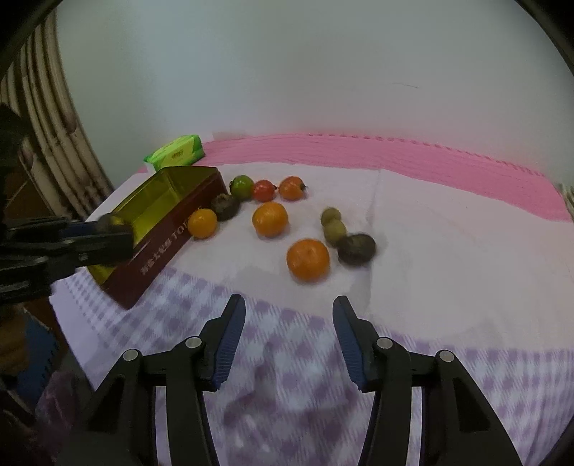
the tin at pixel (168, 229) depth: 24.2 centimeters
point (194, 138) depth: 44.6 centimeters
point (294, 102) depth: 41.1 centimeters
